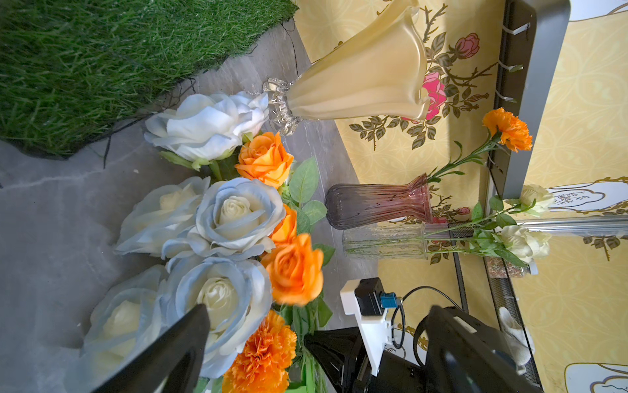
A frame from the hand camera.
Quick one: depth of the point at <438, 215>?
Answer:
about 89.6 cm
What's the depth to the point at <200, 151>?
Answer:
about 17.9 cm
Is the point at <319, 44> nearer to the camera than the point at <571, 265>, or the other way round?
Answer:
the point at <319, 44>
Ranking the point at <354, 233> and the point at <385, 179> by distance from the camera, which comes out farther?
Answer:
the point at <385, 179>
Checking: how far is the point at <338, 33> from my camera right now?
Answer:
about 50.0 cm
